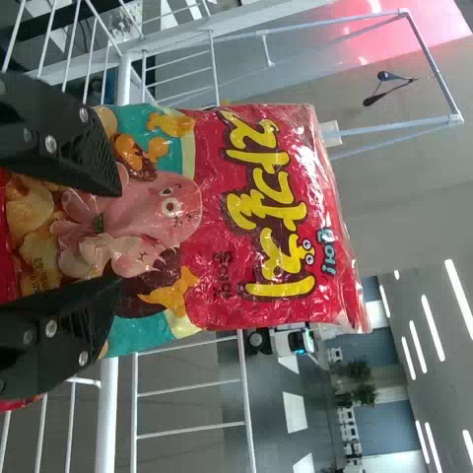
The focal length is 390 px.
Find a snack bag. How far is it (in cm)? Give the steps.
Position in the image: (225, 236)
Opposite edges: (157, 106), (179, 337)
Apparent size = √((179 − 157)² + (337 − 106)²) = 232 px
True size ≈ 13.5 cm
Depth = focal length × true size ÷ apparent size = 390 × 13.5 ÷ 232 = 22.7 cm
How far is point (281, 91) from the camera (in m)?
1.70
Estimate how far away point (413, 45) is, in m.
1.68
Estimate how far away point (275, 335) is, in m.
4.18
